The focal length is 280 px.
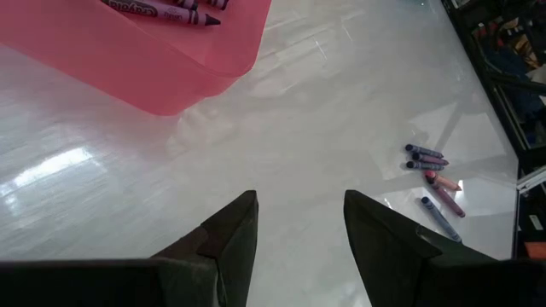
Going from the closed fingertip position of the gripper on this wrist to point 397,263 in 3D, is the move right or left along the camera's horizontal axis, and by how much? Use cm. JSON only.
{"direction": "right", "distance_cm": 2.0}

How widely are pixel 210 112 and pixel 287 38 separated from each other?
0.377ft

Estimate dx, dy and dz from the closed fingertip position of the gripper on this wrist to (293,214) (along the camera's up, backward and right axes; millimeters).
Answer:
(-23, -92, 3)

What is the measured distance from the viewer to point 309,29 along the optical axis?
0.28 metres

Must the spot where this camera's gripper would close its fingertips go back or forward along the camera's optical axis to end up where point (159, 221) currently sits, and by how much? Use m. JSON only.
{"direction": "forward", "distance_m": 0.035}

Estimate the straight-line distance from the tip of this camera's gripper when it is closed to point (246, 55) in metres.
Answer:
0.08

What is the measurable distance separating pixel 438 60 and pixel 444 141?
0.20 meters

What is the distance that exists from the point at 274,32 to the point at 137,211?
0.18m

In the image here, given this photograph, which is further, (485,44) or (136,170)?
(485,44)

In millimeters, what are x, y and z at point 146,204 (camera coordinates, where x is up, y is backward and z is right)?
(-25, -143, -67)

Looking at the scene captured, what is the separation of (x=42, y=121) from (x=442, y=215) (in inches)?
16.51

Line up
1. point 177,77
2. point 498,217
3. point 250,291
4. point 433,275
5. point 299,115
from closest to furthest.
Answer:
point 433,275, point 177,77, point 250,291, point 299,115, point 498,217

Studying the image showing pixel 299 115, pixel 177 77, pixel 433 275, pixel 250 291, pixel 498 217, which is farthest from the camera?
pixel 498 217

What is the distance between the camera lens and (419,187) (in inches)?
13.93

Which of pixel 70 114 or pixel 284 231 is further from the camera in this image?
pixel 284 231

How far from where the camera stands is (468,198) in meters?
0.46

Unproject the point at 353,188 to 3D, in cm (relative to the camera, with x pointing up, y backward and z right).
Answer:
(-3.0, -26.0, 7.4)

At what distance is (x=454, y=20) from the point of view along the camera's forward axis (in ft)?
2.22

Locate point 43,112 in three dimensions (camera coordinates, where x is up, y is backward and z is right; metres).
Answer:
(0.021, -0.130, -0.110)

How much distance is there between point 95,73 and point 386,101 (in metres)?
0.32

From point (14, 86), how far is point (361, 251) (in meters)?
0.16

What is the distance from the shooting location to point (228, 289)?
67 millimetres

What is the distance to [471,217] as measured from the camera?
0.45m

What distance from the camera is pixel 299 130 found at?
0.749 feet

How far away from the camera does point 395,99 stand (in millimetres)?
372

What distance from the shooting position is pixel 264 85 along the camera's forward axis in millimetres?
214

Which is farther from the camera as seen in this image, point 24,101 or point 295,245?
point 295,245
